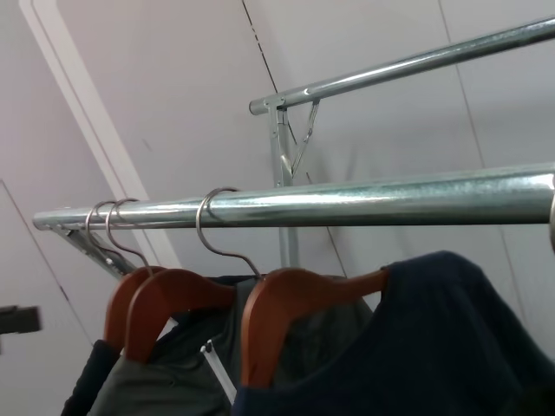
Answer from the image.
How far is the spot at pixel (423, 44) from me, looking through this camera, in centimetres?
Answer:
92.1
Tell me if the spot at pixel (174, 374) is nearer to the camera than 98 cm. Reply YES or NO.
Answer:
YES
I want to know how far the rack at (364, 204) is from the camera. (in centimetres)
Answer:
28.9
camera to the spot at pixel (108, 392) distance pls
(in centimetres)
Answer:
49.7
